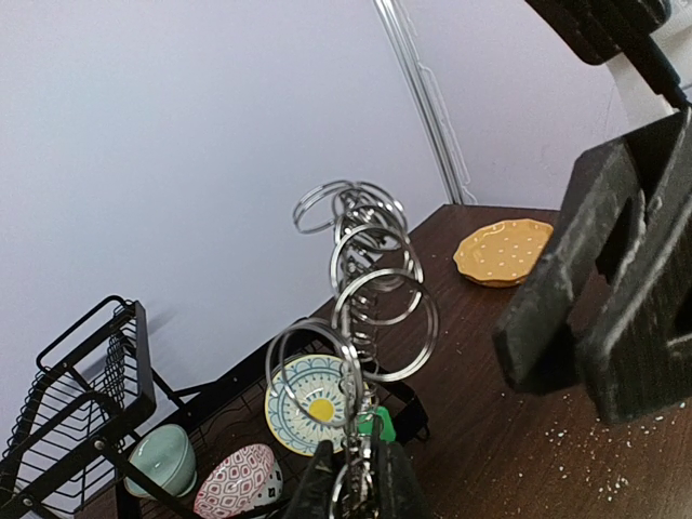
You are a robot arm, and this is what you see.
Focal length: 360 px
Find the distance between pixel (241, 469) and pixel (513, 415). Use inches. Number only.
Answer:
12.6
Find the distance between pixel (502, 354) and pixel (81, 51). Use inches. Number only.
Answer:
26.7
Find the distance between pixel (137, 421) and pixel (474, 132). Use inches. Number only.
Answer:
33.3
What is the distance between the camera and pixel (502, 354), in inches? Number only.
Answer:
2.5
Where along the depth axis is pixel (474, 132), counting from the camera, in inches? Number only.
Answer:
31.2
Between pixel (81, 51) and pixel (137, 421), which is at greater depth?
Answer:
pixel (81, 51)
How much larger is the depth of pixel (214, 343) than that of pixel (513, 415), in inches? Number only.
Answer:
10.0
